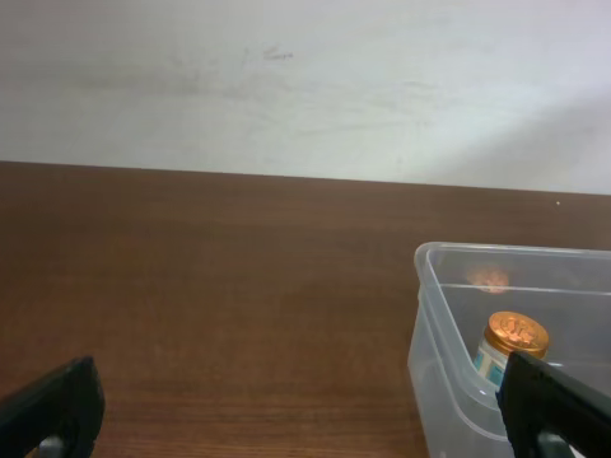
### Is the spot at pixel (273, 228) nearer to the point the photo was taken from than the spot at pixel (43, 167)?
1: No
2: Yes
2

### Please tell me the depth of the spot at pixel (172, 255) as seen from the camera.
1: 17.3 in
2: 36.7 in
1

### Quick check: how far is the spot at pixel (526, 92) from the spot at pixel (486, 405)?
1: 21.0 in
2: 51.3 in
3: 32.8 in
4: 13.5 in
1

### depth from camera for the spot at pixel (526, 92)
1: 46.3 in
2: 22.9 in
2

